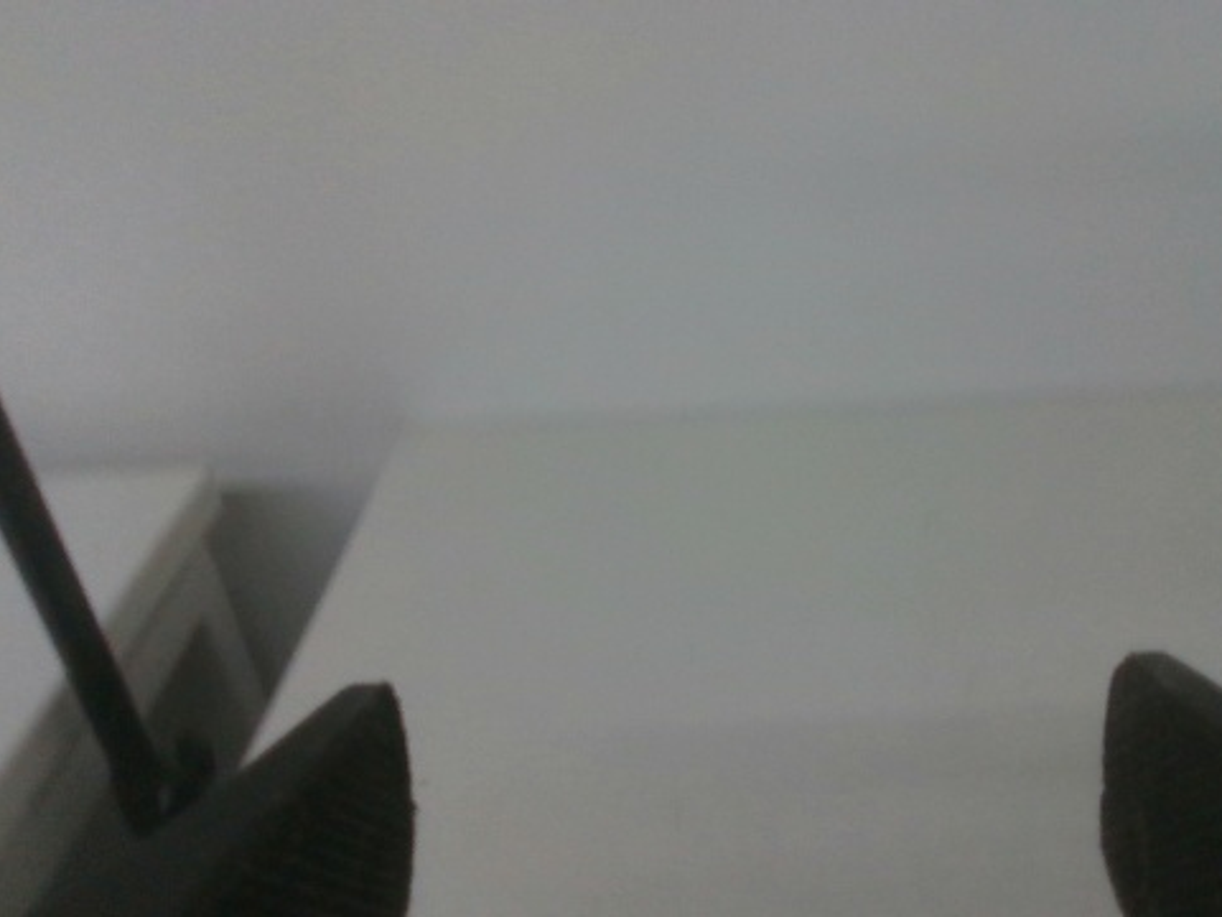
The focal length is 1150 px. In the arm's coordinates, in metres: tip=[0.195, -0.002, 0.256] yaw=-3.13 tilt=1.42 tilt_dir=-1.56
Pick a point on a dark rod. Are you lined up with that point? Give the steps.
Dark rod: at (31, 551)
Spot straight below the gripper: below the picture
Error right in the picture: about -0.287 m
Error up in the picture: about 0.290 m
Picture right, in the arm's axes = (cos(yaw), sin(yaw)) = (cos(-3.13), sin(-3.13)) = (-1.000, -0.012)
Picture up, in the arm's axes = (-sin(yaw), cos(yaw)) = (0.012, -1.000)
Move = error right * picture right + error up * picture up = -0.287 * (-1.000, -0.012) + 0.290 * (0.012, -1.000) = (0.290, -0.287) m
Goal = tip + move = (0.195, -0.002) + (0.290, -0.287) = (0.485, -0.289) m
Length of the move = sqrt(0.290^2 + (-0.287)^2) = 0.408 m
Lined up (within 0.02 m)? 0.408 >= 0.02, so no
